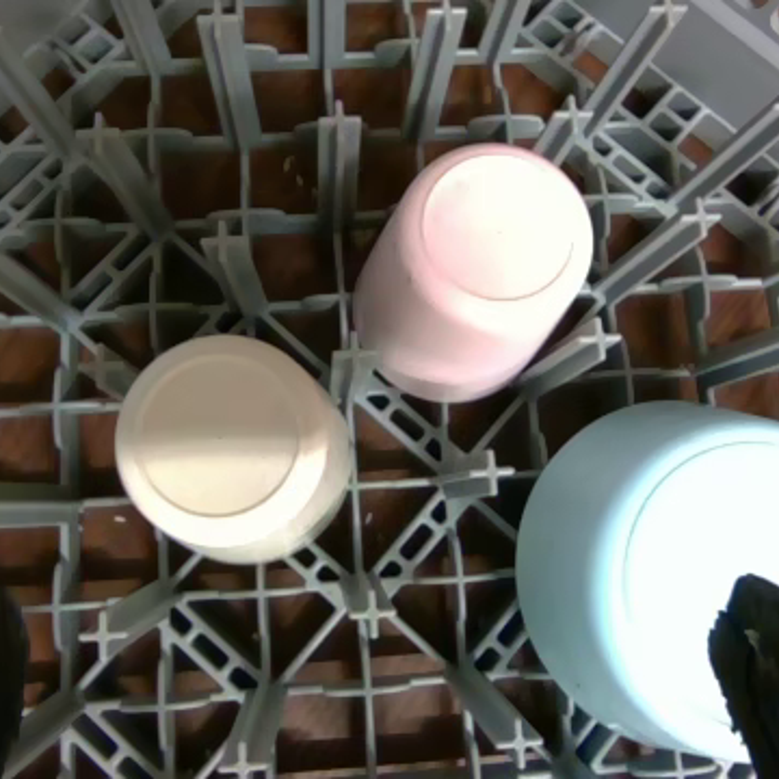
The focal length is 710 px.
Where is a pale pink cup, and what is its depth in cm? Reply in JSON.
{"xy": [479, 262], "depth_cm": 20.1}
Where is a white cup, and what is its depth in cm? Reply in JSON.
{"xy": [232, 446], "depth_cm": 18.8}
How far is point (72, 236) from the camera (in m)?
0.293
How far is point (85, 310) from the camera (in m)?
0.293
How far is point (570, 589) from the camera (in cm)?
21.0
